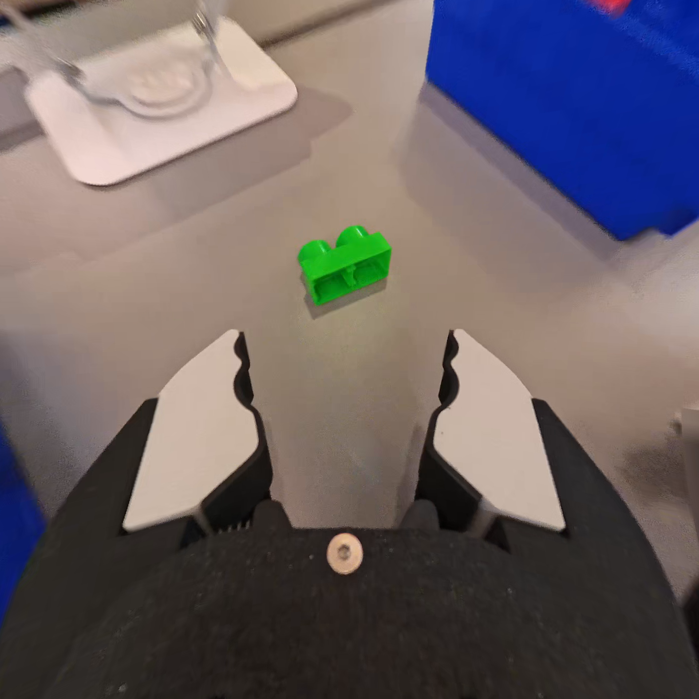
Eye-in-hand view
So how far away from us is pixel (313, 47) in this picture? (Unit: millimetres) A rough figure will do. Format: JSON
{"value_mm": 329}
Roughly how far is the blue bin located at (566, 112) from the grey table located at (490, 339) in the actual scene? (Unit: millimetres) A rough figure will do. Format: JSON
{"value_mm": 190}
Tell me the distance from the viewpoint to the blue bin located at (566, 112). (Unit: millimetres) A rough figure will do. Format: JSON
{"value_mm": 231}
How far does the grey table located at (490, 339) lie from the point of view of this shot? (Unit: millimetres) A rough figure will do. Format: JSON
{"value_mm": 224}
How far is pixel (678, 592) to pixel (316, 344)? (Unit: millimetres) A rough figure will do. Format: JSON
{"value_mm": 268}
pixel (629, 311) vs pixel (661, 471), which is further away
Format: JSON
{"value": "pixel (629, 311)"}
